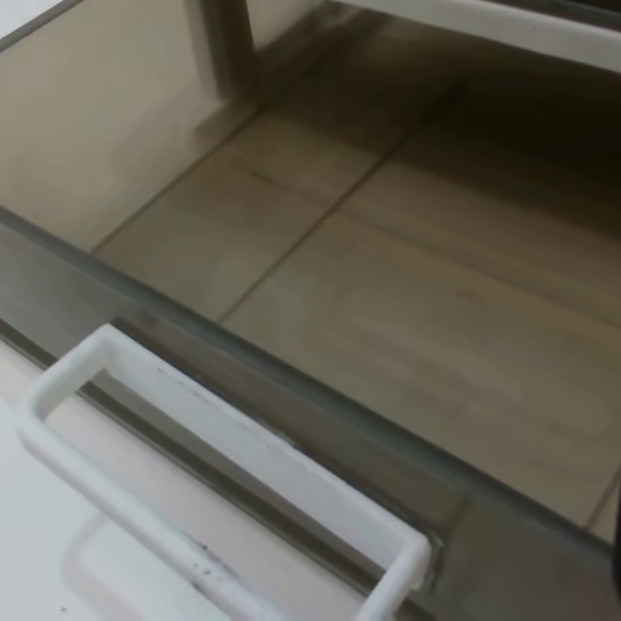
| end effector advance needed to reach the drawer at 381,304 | 18.8 cm |
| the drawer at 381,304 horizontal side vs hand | right |
